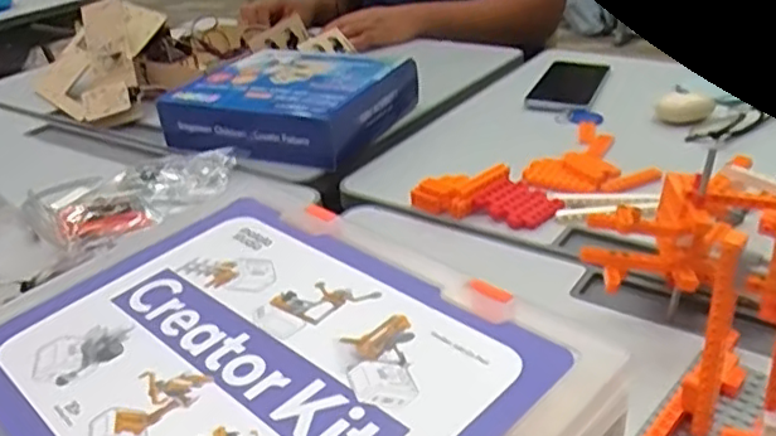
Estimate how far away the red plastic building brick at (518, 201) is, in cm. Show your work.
Edges: (474, 198), (563, 206)
Actual size ~ 7.7 cm
Size in the image = sqrt((563 - 474)**2 + (206 - 198)**2) = 89 px
Focal length ~ 710 px
Depth = focal length * actual size / size in the image = 710 * 7.7 / 89 = 61.4 cm
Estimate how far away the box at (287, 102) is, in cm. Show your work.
Edges: (156, 100), (405, 117)
Actual size ~ 29.1 cm
Size in the image = sqrt((405 - 156)**2 + (117 - 100)**2) = 250 px
Depth = focal length * actual size / size in the image = 710 * 29.1 / 250 = 82.6 cm
